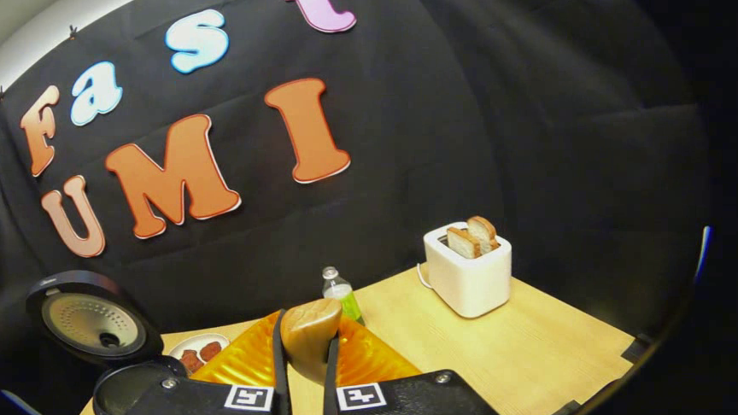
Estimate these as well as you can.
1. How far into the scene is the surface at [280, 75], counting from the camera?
63.9 cm
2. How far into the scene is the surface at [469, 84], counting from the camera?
80.2 cm
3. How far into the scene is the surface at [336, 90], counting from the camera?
69.5 cm
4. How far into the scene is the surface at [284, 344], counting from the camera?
10.5 cm
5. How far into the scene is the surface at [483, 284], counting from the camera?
46.0 cm
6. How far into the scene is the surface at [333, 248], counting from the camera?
78.3 cm
